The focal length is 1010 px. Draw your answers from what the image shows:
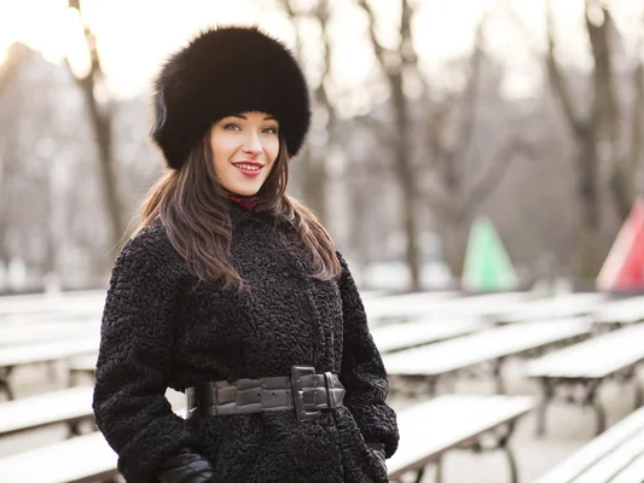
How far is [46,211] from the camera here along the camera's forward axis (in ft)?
131

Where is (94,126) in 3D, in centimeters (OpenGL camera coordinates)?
(-371, 188, -1657)

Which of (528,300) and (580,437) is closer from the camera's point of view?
(580,437)

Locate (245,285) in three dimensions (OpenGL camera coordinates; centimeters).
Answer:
(-17, -10, -232)

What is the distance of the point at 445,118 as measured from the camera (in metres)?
26.0

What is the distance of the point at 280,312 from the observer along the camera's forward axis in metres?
2.34

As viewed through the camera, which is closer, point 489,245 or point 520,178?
point 489,245

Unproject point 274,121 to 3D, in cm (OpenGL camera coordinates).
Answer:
(-12, 30, -255)

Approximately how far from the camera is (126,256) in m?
2.30

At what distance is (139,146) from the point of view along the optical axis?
36.9 m

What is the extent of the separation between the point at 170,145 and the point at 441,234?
39.7m

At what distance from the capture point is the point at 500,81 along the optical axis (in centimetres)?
2774

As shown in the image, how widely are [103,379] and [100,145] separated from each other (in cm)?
1487

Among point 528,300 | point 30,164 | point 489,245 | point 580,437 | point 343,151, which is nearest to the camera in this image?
point 580,437

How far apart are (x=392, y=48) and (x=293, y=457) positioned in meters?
18.5

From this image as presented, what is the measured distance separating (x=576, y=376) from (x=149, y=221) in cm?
501

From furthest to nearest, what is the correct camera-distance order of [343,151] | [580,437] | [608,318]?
[343,151] → [608,318] → [580,437]

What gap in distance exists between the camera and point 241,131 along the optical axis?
2482 millimetres

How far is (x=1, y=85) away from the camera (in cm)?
2021

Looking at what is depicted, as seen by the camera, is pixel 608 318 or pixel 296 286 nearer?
pixel 296 286

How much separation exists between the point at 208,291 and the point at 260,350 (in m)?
0.18

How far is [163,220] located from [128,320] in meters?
0.27

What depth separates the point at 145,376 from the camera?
2.22 meters
